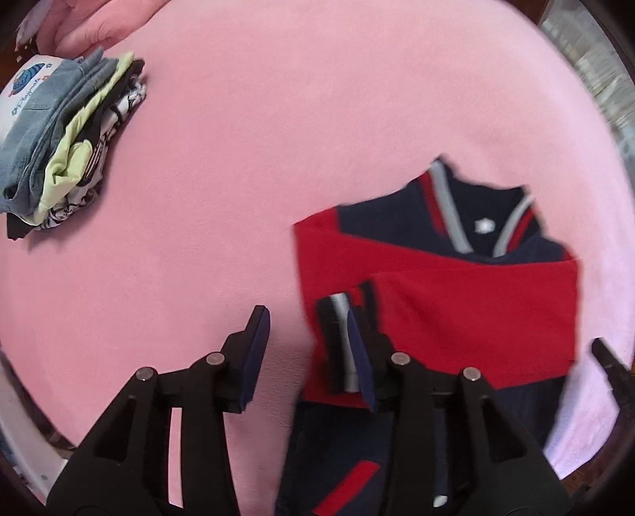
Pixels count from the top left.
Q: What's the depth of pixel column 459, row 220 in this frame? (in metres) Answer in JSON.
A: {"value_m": 0.166}
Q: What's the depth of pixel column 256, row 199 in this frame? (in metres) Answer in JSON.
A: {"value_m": 0.187}
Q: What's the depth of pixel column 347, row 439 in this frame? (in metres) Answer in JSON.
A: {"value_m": 0.132}
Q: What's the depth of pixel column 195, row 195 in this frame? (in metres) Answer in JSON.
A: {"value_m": 0.193}
